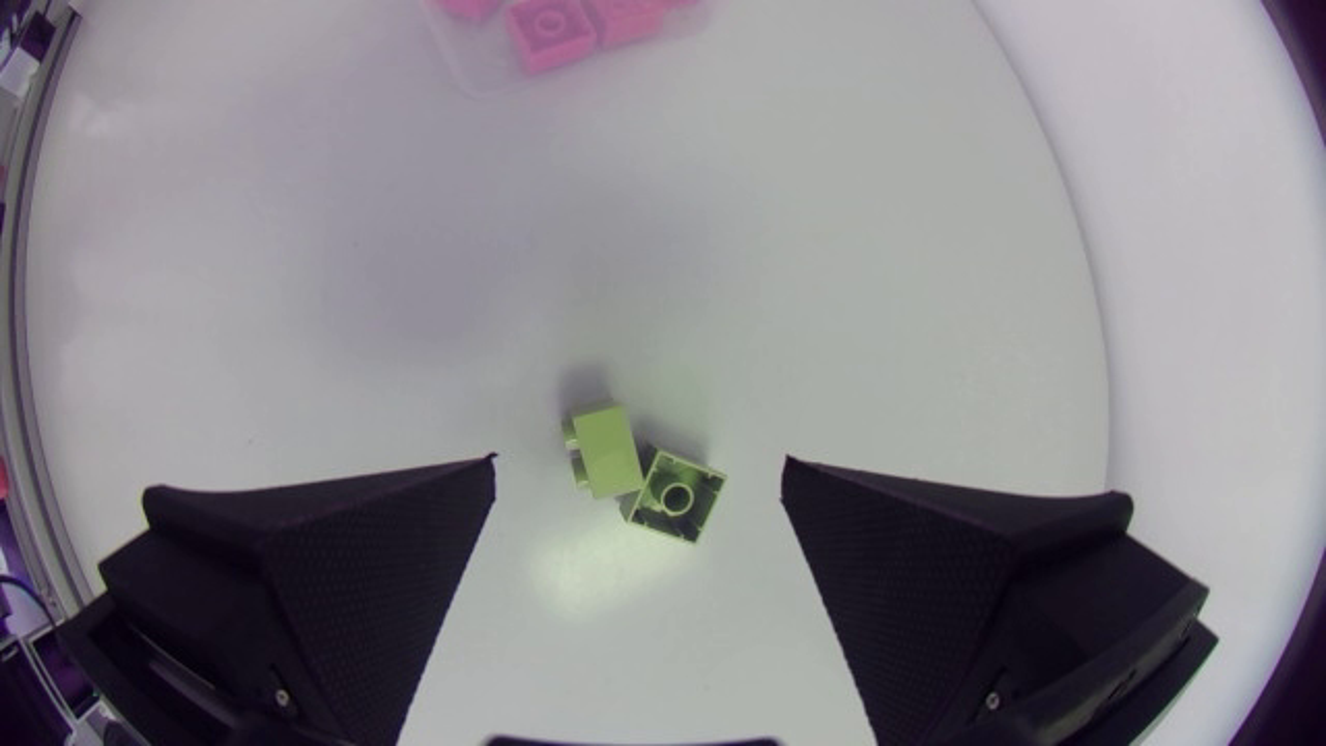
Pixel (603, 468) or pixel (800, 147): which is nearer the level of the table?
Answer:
Pixel (800, 147)
